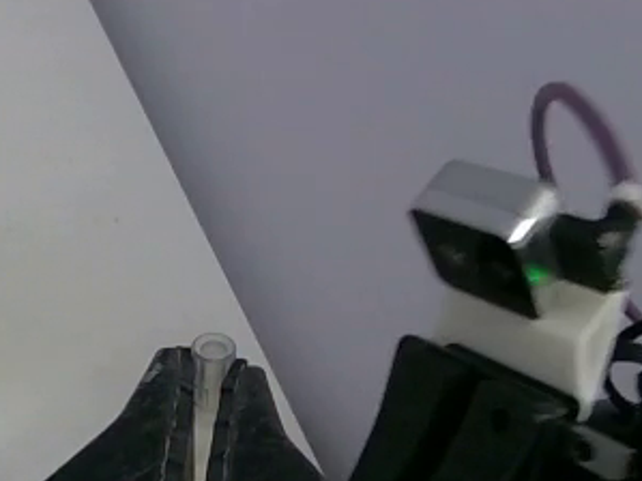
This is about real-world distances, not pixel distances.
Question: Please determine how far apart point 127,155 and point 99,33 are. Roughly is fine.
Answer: 143 mm.

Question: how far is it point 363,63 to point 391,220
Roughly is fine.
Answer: 148 mm.

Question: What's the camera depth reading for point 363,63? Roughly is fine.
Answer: 797 mm.

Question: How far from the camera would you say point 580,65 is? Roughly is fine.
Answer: 735 mm.

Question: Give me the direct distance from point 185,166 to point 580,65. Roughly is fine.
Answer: 392 mm.

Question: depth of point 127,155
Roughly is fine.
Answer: 778 mm.

